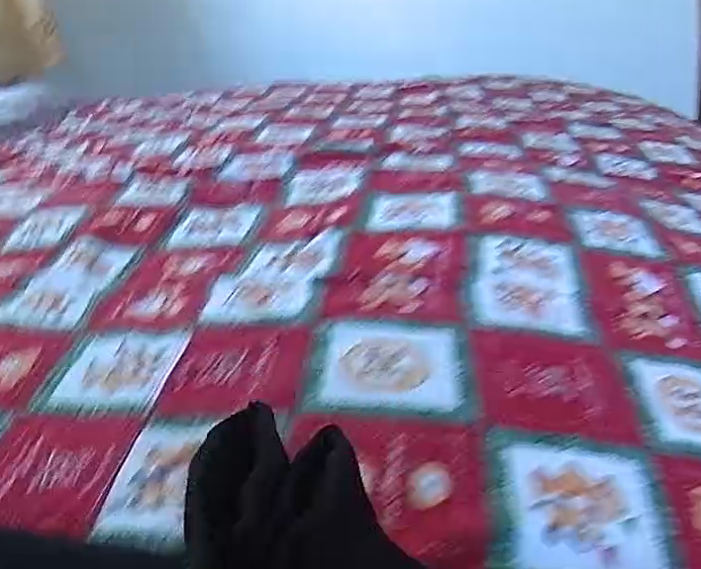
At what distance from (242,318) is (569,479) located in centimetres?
24.0

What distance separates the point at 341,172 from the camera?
2.268 ft

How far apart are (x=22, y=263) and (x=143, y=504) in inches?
14.32

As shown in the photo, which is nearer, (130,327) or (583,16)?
(130,327)

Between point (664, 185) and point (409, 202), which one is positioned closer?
point (409, 202)

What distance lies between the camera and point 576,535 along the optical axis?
0.23 m

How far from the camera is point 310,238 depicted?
527mm

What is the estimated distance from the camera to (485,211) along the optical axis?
557 mm

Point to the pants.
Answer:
(268, 495)

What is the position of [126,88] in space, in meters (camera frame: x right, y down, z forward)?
(-0.852, -0.854, 2.322)

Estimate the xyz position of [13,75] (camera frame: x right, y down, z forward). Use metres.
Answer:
(-0.981, -0.731, 1.647)

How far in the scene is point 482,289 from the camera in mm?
434

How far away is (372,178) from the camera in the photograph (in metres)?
0.66

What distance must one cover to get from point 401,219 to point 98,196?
35.6 centimetres

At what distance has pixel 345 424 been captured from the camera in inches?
11.76

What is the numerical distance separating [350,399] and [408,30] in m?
2.13

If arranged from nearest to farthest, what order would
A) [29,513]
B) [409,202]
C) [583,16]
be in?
[29,513]
[409,202]
[583,16]

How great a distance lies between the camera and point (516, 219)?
544 millimetres
